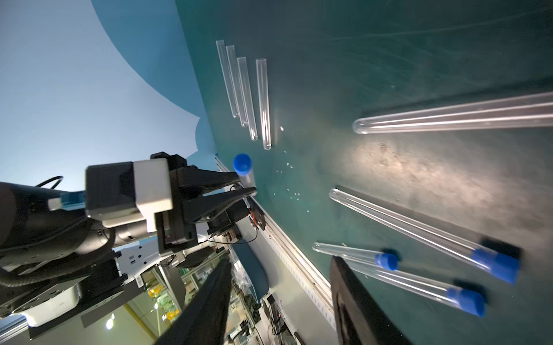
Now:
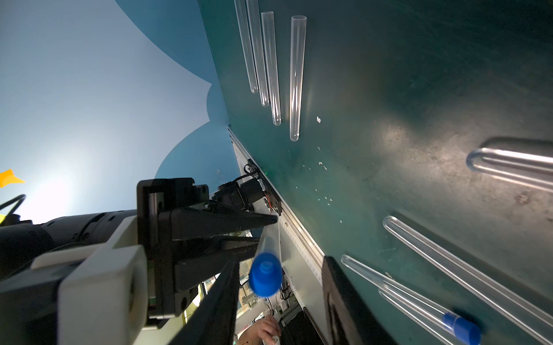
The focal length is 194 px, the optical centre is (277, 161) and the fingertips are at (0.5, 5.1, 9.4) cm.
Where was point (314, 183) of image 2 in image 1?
[286, 183]
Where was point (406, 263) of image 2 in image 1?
[350, 226]
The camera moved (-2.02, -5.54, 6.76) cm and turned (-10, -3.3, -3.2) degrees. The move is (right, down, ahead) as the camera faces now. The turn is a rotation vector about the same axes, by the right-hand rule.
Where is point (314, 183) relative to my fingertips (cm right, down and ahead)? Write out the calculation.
Match in image 1: (286, 183)
Lens distortion: small
Without the rotation = (286, 183) rotated by (10, 3.3, 3.2) degrees = (297, 150)
Disparity in y = 150 - 183 = -33 px
Pixels from centre = 150 - 161 = -11 px
Depth = (focal length * move down - pixels from centre * move ahead) / disparity = (194 * (-5.54) - (-11) * 6.76) / (-33) = (-1074.76 - (-74.36)) / (-33) = -1000.4 / (-33) = 30.3 cm
Right of the camera: about 5.8 cm
Down from the camera: about 3.2 cm
Offset = (right, down, depth) - fingertips = (5.8, 3.2, 30.3) - (0.5, 5.1, 9.4) = (5.3, -1.9, 20.9) cm
Between the fingers? no
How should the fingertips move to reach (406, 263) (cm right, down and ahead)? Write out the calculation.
Match in image 1: (350, 226)
Lens distortion: small
Without the rotation = (350, 226) rotated by (10, 3.3, 3.2) degrees = (357, 195)
Disparity in y = 195 - 263 = -68 px
Pixels from centre = 195 - 161 = 34 px
Depth = (focal length * move down - pixels from centre * move ahead) / disparity = (194 * (-5.54) - 34 * 6.76) / (-68) = (-1074.76 - 229.84) / (-68) = -1304.6 / (-68) = 19.2 cm
Right of the camera: about 12.9 cm
Down from the camera: about 9.4 cm
Offset = (right, down, depth) - fingertips = (12.9, 9.4, 19.2) - (0.5, 5.1, 9.4) = (12.4, 4.3, 9.8) cm
Between the fingers? no
